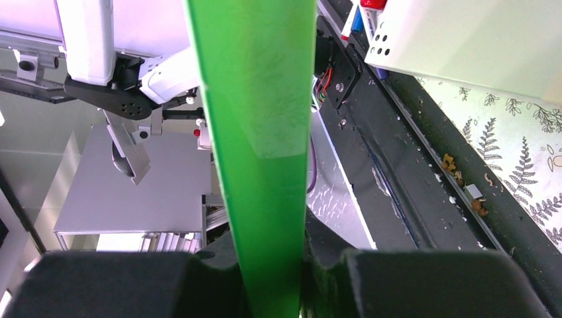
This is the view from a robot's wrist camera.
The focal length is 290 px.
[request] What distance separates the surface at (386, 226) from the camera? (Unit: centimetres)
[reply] 33.6 centimetres
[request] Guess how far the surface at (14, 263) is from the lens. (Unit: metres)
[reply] 3.269 metres
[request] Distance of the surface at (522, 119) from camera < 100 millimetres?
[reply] No
